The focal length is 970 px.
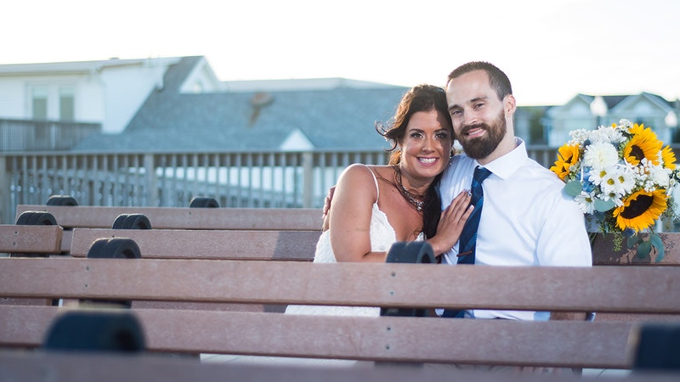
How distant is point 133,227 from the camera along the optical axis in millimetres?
4686

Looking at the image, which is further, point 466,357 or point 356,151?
point 356,151

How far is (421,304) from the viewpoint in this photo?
2.63m

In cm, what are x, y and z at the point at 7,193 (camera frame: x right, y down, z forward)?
(-323, 2, 952)

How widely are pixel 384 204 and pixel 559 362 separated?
1.67m

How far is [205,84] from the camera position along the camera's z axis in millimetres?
41692

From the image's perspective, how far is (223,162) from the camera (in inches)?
413

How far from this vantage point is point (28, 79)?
3575 cm

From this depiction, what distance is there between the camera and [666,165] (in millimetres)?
3619

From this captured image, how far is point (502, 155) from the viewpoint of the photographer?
3787 millimetres

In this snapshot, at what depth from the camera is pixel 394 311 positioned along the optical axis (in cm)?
271

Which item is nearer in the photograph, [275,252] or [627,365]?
[627,365]

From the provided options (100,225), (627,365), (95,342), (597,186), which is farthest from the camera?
(100,225)

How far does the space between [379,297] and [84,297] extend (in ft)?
3.11

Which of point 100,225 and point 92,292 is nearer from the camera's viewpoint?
point 92,292

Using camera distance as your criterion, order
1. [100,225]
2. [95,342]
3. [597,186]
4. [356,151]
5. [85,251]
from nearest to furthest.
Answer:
[95,342], [597,186], [85,251], [100,225], [356,151]

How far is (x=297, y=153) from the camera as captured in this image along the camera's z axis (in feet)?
31.3

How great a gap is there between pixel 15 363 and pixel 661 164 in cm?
274

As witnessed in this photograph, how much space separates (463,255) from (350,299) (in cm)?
109

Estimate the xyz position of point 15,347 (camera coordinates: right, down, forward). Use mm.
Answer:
(-1001, 484, 3019)

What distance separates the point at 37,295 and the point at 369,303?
1088 millimetres

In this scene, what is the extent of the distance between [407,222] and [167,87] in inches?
1422

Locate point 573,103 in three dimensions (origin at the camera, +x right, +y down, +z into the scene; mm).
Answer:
(12175, -4547, 50505)
